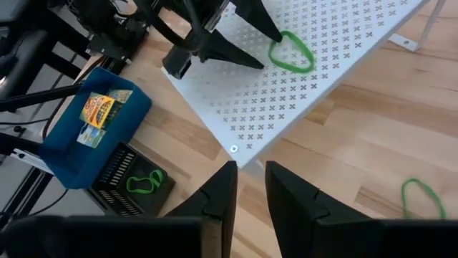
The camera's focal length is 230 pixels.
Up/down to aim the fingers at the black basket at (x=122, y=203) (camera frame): down
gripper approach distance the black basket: 283 mm
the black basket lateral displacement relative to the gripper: 222 mm to the left
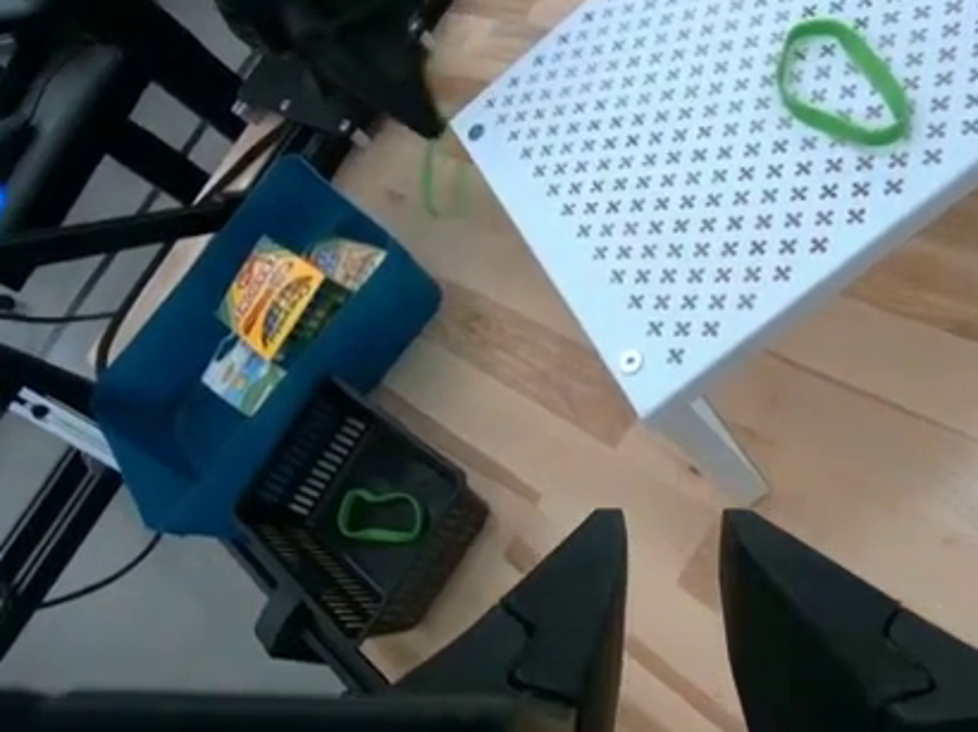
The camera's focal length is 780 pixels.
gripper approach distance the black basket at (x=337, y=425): 381 mm
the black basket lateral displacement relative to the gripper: 183 mm to the left
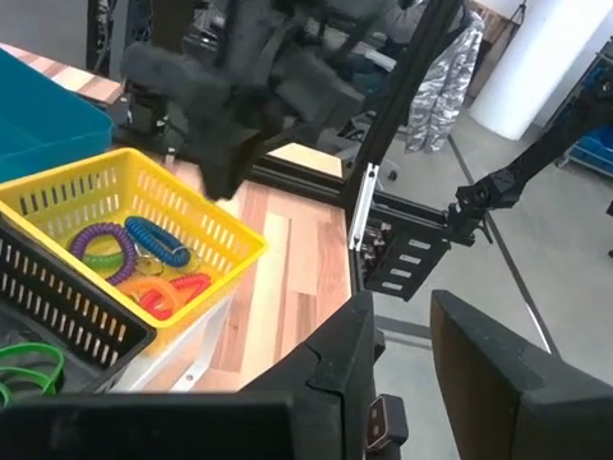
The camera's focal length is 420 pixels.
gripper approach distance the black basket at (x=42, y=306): 135 mm
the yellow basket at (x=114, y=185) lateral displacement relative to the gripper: 224 mm to the left
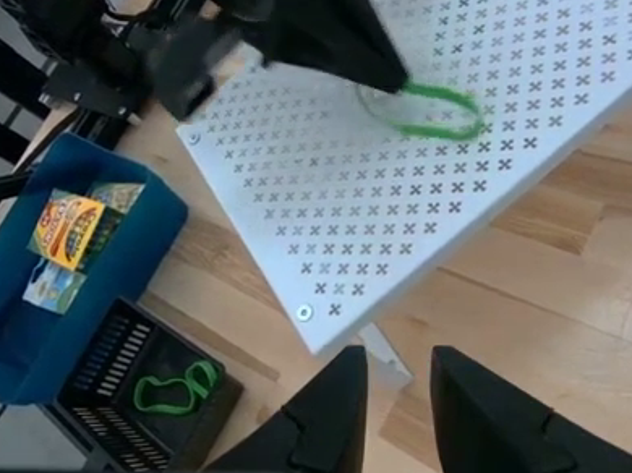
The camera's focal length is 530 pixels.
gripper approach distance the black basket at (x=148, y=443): 284 mm
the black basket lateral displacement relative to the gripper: 185 mm to the left
